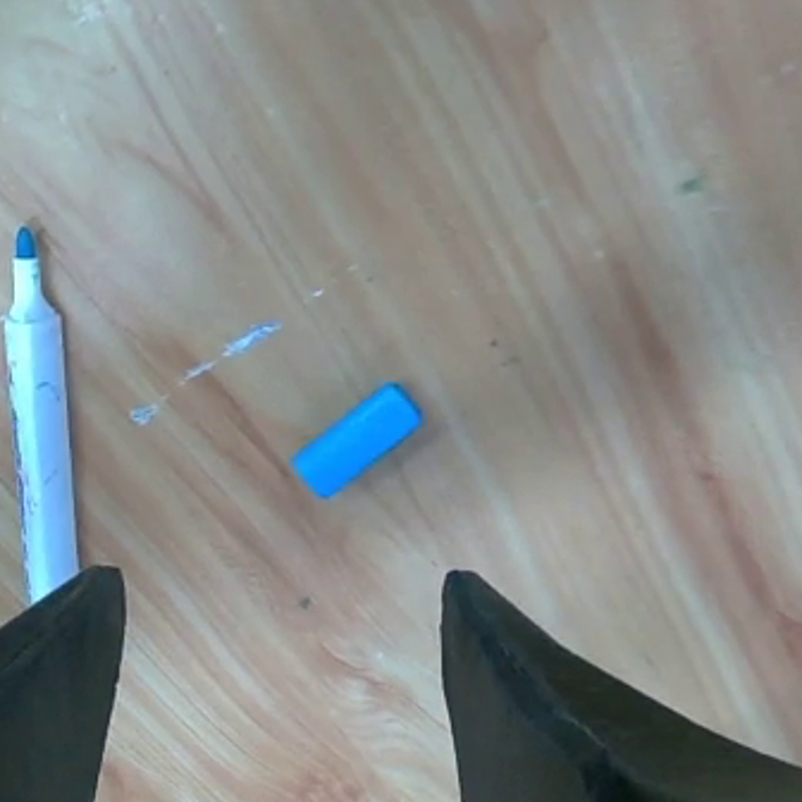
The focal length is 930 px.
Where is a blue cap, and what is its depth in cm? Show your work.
Position in the image: (387, 416)
Endpoints: (305, 483), (409, 399)
Size in pixels = sqrt((409 - 305)^2 + (483 - 399)^2) = 134 px
Physical size ≈ 3.3 cm
Depth = focal length * physical size / size in pixels = 930 * 3.3 / 134 = 22.9 cm
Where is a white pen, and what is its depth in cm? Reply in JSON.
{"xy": [32, 328], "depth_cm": 20.6}
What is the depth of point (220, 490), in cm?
23.2
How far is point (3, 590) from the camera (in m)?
0.24
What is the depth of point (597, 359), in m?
0.22
